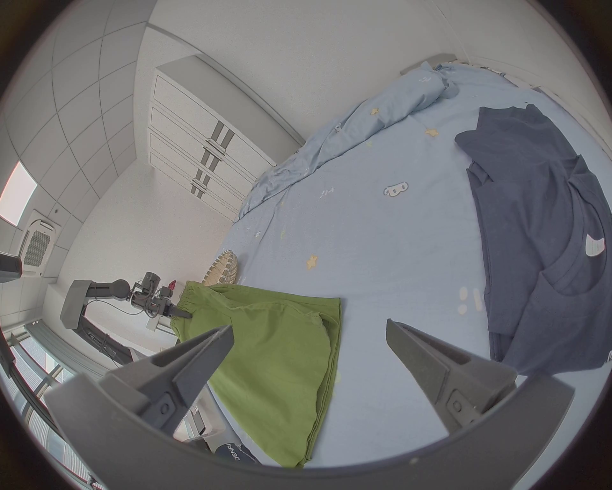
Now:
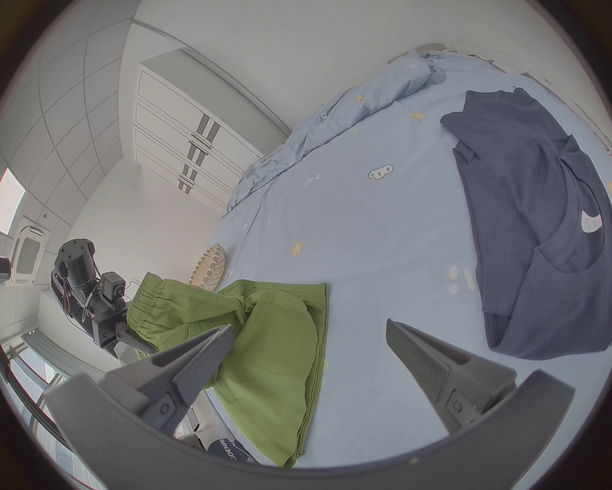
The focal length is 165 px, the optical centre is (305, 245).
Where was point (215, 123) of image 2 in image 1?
[229, 131]
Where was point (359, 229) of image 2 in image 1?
[373, 246]
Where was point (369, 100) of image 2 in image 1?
[383, 114]
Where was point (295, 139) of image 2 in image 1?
[309, 150]
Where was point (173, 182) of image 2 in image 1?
[186, 186]
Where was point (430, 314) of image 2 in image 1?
[439, 331]
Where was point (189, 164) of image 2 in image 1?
[202, 169]
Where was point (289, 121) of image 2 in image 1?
[302, 131]
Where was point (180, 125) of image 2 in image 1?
[195, 131]
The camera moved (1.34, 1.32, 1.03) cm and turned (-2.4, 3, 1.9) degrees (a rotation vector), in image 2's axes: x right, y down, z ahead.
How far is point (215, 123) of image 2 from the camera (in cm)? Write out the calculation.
In image 1: (229, 131)
Lens distortion: too large to triangulate
Estimated depth ≈ 109.3 cm
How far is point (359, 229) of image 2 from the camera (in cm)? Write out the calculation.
In image 1: (373, 246)
Lens distortion: small
With the camera's turn undone = (373, 246) rotated by (2.4, -3, -1.9) degrees = (363, 237)
Shift in y = 237 - 229 = 8 px, too small to triangulate
Estimated depth ≈ 26.6 cm
